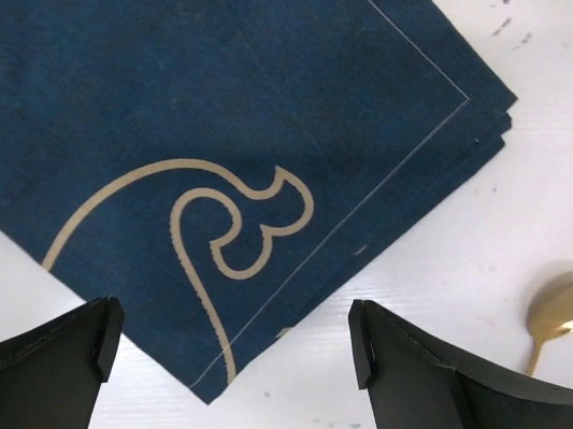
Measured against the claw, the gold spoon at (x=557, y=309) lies right.
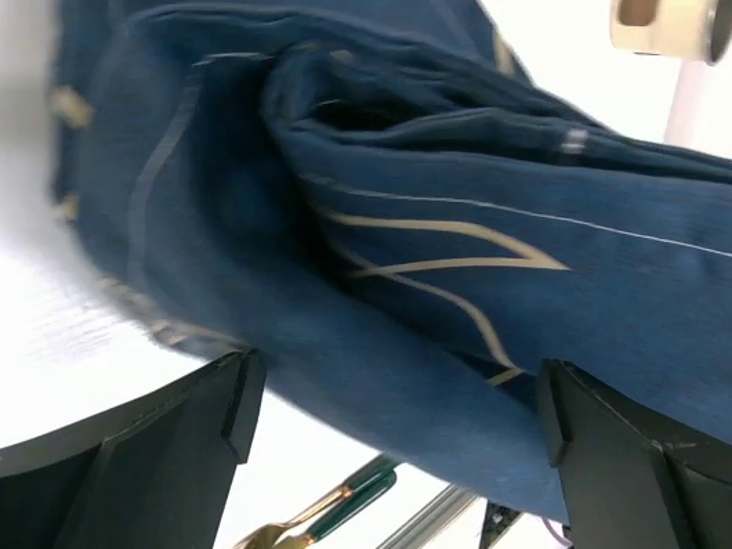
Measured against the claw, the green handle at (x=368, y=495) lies left.
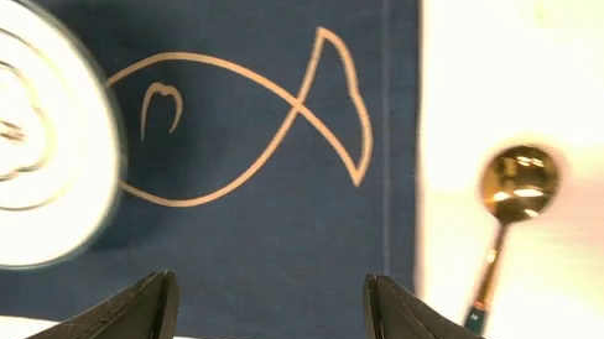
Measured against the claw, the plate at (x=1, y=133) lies left.
